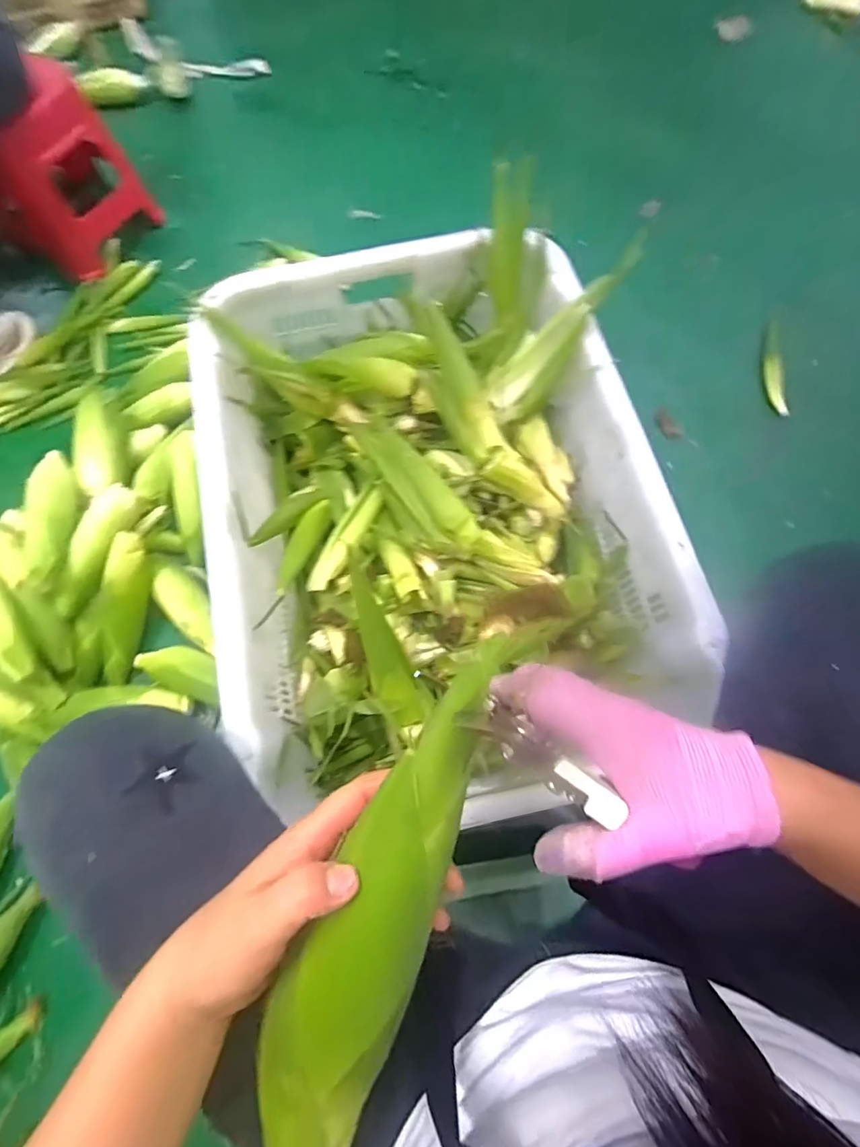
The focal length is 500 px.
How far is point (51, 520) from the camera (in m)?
0.771
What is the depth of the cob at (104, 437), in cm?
87.8
